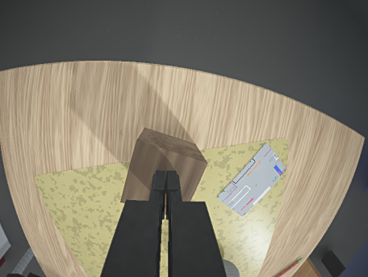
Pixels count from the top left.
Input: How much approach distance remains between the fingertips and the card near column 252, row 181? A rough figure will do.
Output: Still 6cm.
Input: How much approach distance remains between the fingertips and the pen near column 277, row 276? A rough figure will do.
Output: Still 5cm.
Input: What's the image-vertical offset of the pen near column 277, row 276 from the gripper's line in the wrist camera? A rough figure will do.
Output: It's 28cm down.
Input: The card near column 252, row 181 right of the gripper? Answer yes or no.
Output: Yes.
